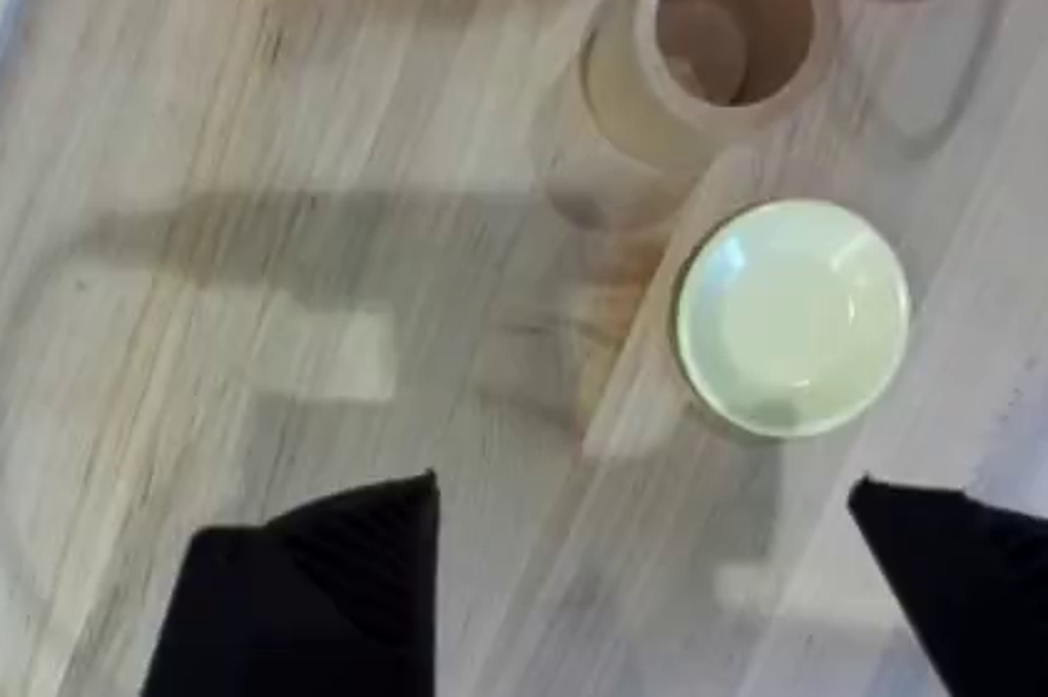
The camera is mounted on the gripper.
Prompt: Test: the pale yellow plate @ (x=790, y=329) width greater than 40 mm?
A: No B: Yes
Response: B: Yes

